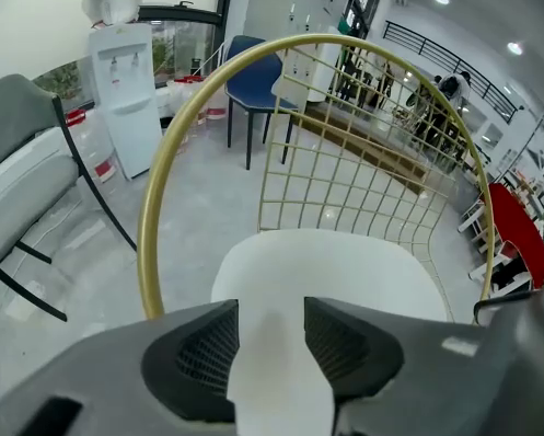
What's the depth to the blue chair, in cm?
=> ~91.6 cm
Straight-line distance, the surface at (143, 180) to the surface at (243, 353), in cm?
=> ~111.7 cm
